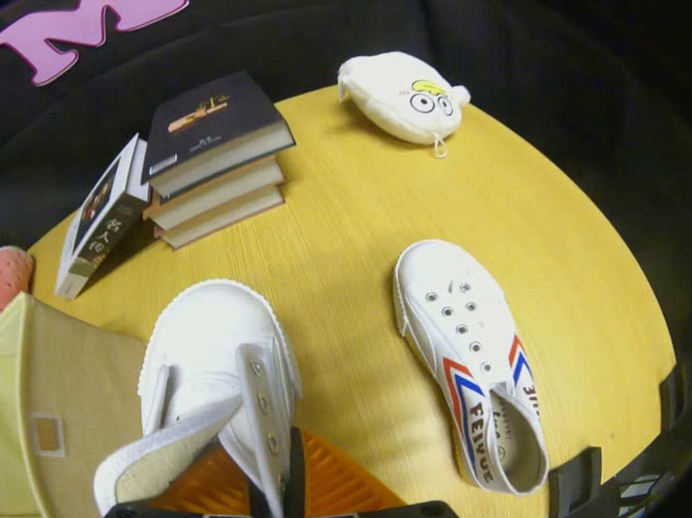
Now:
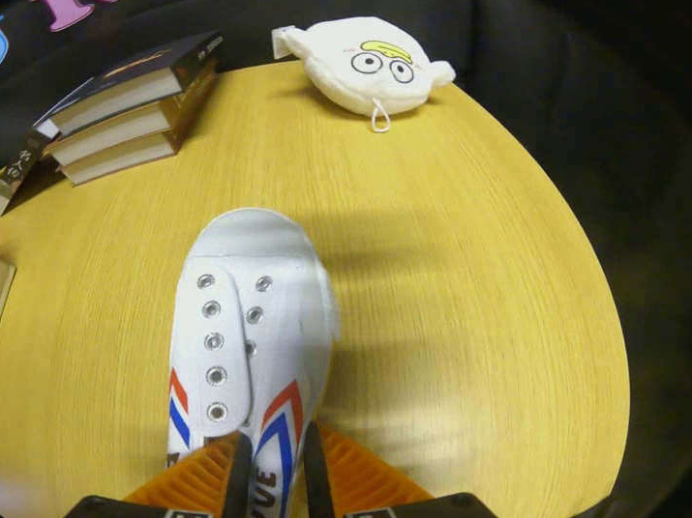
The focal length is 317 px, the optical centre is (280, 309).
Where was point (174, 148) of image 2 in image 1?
[281, 196]
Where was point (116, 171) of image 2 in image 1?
[223, 227]
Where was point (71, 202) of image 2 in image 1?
[183, 265]
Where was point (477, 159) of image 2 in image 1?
[512, 166]
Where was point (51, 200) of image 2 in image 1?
[151, 268]
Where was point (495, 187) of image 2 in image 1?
[531, 184]
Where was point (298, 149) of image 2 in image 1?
[395, 183]
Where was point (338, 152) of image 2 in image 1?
[426, 181]
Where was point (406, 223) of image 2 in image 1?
[501, 226]
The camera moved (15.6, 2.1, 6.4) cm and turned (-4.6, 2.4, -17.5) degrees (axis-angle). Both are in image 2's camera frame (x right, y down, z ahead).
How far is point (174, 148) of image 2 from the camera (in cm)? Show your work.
In image 1: (281, 196)
Lens distortion: too large to triangulate
Depth by eye: about 29.8 cm
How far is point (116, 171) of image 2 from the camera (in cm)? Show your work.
In image 1: (223, 227)
Lens distortion: too large to triangulate
Depth by eye: about 31.8 cm
